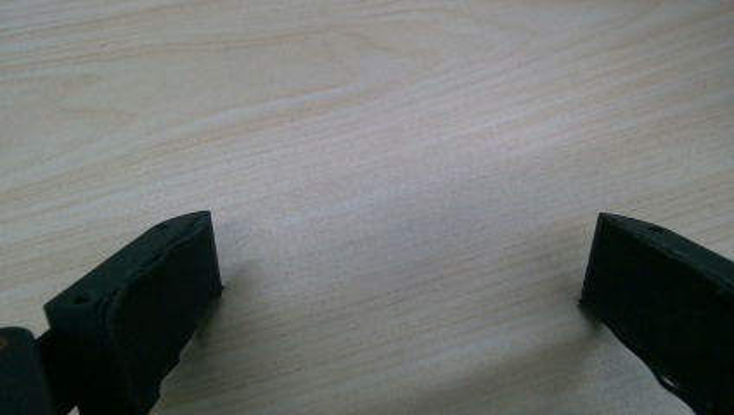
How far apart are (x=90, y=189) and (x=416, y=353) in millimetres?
109

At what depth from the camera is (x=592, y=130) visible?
125mm

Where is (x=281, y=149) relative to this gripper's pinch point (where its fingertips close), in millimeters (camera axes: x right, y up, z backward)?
(-37, 26, -8)

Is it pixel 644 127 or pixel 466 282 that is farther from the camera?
pixel 644 127

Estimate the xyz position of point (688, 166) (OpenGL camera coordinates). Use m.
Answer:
(0.103, 0.013, -0.119)

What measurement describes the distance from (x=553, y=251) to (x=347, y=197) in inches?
2.43

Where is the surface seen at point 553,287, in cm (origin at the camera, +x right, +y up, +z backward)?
(5.1, -2.2, -10.3)

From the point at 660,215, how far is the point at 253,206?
0.12 m

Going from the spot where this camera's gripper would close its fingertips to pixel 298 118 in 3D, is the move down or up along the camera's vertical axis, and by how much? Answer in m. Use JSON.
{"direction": "up", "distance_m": 0.038}

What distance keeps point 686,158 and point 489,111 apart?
0.212 ft

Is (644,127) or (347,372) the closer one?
(347,372)

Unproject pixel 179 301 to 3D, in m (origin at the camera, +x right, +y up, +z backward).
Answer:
(-0.037, -0.019, -0.074)

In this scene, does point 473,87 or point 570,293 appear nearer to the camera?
point 570,293

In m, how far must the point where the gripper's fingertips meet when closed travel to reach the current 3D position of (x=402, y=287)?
0.02

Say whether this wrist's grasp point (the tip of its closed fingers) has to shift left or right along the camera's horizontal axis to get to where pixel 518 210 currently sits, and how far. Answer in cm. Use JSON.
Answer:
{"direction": "right", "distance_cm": 3.6}

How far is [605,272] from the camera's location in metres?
0.08

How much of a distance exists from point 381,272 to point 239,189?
5.0 cm

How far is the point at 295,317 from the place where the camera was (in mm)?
99

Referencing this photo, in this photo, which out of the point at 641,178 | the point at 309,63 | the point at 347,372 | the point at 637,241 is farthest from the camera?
the point at 309,63

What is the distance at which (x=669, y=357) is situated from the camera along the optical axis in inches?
2.72

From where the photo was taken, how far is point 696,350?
0.06m

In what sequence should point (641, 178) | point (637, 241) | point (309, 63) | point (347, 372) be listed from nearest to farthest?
point (637, 241)
point (347, 372)
point (641, 178)
point (309, 63)

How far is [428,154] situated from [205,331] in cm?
8.2

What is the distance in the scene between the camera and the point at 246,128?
0.12 meters

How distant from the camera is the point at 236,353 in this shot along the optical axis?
0.10 meters

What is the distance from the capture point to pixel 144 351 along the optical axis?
2.52 inches

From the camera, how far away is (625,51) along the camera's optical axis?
0.14m
